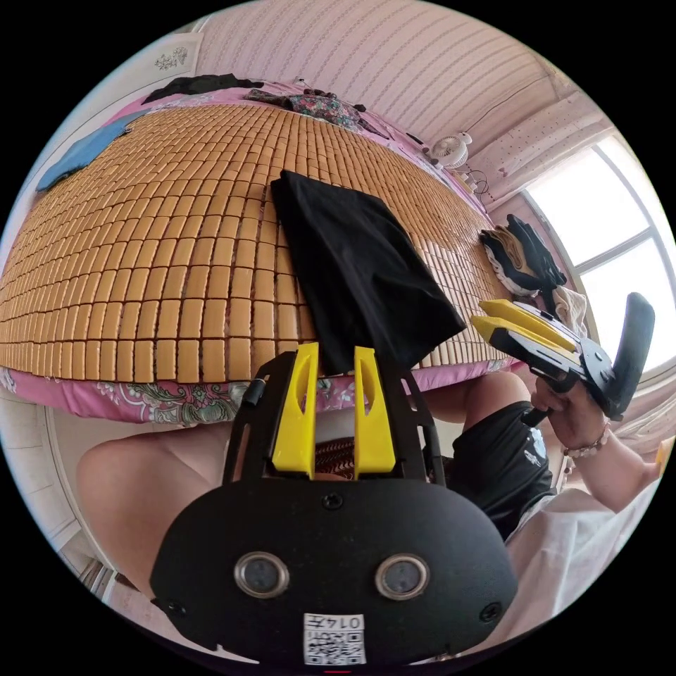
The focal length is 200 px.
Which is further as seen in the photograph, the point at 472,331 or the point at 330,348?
the point at 472,331

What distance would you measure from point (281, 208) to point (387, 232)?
181mm

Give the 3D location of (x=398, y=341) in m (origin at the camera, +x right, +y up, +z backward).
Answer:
(0.072, 0.002, -0.247)

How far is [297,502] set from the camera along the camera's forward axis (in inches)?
1.73

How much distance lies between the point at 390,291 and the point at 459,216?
0.713 m

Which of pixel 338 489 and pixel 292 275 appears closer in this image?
pixel 338 489

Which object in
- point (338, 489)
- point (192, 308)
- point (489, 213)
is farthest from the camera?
point (489, 213)

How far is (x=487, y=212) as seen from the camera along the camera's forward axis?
1.334 meters

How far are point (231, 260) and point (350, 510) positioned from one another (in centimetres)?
23.8

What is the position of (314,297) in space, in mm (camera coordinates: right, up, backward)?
(-32, 51, -217)

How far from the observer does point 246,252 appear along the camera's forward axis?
7.85 inches

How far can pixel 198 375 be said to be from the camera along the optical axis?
0.494ft

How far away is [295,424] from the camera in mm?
72

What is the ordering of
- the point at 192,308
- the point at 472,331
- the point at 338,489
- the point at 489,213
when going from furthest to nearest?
the point at 489,213
the point at 472,331
the point at 192,308
the point at 338,489

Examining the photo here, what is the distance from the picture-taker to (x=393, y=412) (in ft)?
0.258

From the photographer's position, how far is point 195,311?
160mm

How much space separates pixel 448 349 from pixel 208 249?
0.379 m

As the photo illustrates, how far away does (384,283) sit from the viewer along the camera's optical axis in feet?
0.831

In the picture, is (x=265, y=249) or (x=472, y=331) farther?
(x=472, y=331)

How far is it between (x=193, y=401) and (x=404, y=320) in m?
0.261

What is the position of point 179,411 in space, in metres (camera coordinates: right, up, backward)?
(-0.161, -0.068, -0.148)

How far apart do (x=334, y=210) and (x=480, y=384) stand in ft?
1.701

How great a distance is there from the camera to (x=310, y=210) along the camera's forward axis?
9.45 inches
